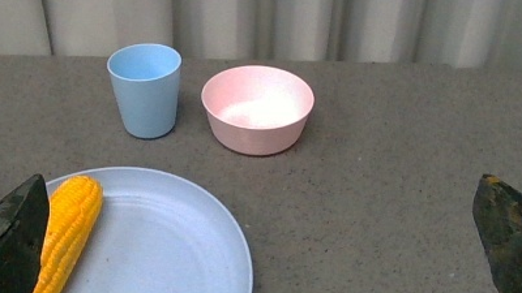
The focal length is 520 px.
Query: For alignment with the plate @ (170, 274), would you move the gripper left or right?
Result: Left.
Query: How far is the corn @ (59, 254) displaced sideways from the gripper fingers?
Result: Left: 119 mm.
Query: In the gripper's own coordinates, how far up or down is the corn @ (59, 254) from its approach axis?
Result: Down: 241 mm.
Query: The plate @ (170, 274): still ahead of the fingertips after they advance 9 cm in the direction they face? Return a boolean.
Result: True
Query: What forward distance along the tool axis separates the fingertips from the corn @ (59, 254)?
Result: 189 mm.
